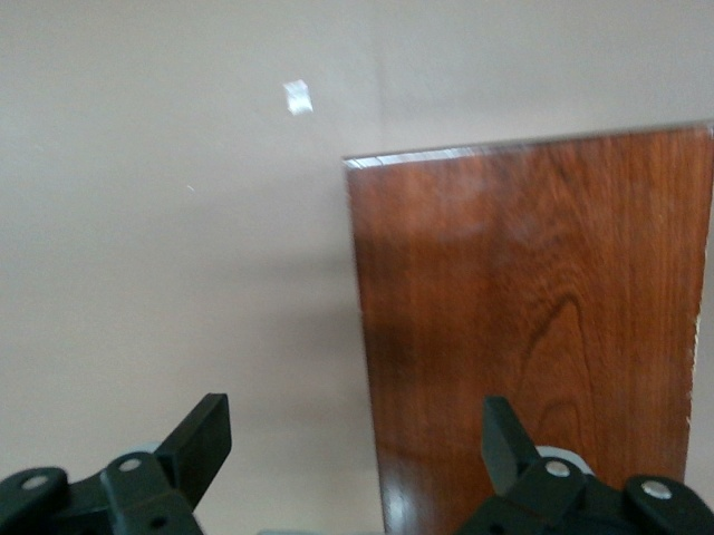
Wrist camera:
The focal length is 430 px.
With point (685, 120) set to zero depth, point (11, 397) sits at eleven centimetres.
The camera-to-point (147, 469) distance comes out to eleven centimetres.
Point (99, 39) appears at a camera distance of forty-eight centimetres.
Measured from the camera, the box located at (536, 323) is thirty-three centimetres away.
